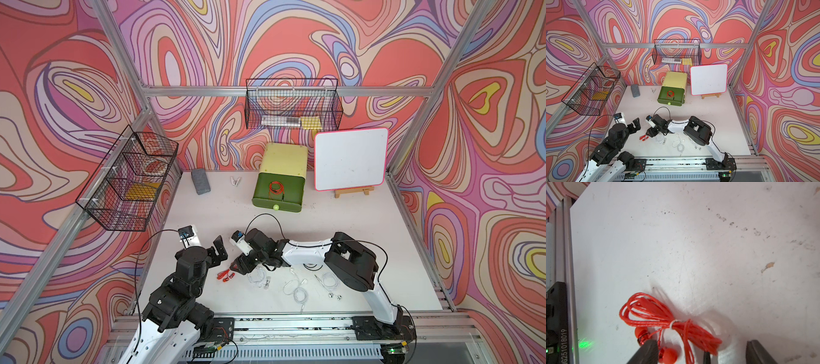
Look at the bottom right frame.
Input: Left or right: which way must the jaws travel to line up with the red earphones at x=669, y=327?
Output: left
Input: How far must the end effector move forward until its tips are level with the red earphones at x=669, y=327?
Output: 2.7 cm
